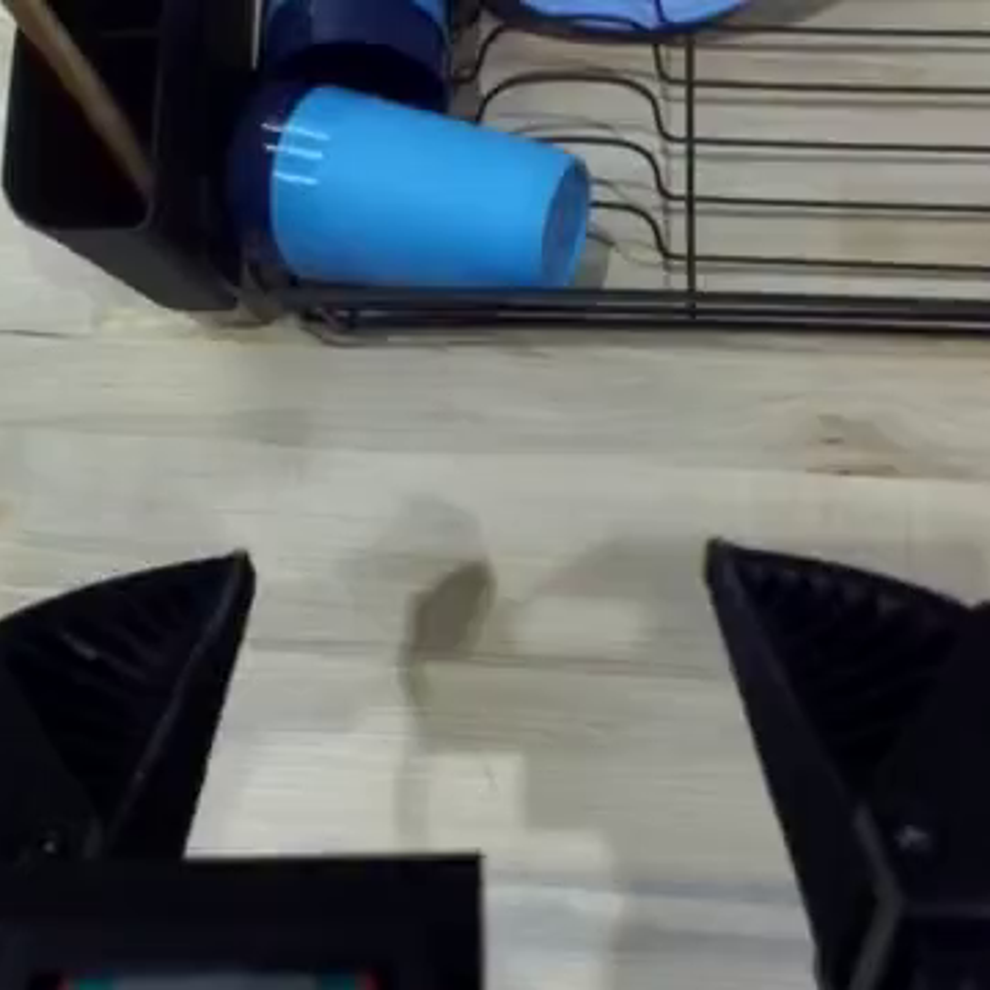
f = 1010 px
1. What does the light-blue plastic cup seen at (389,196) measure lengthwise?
About 0.131 m
